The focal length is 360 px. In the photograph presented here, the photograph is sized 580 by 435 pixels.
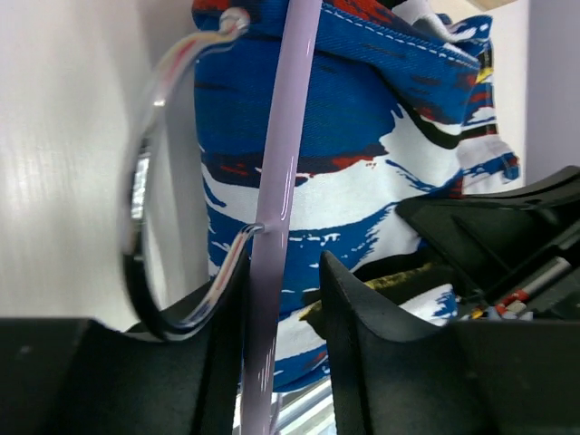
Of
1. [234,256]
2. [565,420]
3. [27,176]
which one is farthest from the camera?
[27,176]

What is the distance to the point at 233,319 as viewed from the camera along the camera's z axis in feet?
0.354

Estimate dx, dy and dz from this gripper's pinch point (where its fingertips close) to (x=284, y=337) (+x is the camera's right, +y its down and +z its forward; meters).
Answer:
(0.000, 0.044, 0.039)

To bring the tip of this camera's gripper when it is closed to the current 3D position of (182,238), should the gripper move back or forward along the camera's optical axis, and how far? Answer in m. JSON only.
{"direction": "forward", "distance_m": 0.049}

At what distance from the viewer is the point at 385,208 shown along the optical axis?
221 mm

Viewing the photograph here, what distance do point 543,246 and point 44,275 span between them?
0.274 metres

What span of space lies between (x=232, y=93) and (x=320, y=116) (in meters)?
0.042

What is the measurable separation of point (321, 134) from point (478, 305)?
161 mm

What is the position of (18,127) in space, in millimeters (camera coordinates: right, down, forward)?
(-114, -39, 148)

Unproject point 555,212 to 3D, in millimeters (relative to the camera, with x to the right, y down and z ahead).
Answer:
(165, -4, 218)

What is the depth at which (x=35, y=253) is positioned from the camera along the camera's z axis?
0.154m

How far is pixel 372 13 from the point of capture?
0.503 ft

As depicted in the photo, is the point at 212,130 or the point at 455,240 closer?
the point at 212,130

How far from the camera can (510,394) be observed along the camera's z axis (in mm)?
32

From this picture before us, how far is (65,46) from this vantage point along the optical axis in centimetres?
15.7

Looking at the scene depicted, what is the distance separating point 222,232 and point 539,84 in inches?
27.08

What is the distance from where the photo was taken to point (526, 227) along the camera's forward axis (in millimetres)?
225

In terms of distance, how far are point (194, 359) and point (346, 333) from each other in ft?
0.138

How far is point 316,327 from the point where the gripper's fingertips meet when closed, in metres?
0.067

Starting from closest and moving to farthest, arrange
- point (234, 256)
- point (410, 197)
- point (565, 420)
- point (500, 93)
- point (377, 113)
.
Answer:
point (565, 420)
point (234, 256)
point (377, 113)
point (410, 197)
point (500, 93)

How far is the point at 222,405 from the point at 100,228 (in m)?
0.116

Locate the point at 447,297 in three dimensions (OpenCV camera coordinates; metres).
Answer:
(0.100, 0.050, 0.226)

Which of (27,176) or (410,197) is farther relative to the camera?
(410,197)

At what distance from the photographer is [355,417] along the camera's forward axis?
0.081 meters

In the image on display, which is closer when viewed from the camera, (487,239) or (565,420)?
(565,420)

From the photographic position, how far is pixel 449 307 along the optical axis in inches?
8.83

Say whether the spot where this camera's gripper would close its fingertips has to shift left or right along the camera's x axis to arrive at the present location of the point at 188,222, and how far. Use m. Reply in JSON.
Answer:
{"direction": "left", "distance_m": 0.054}
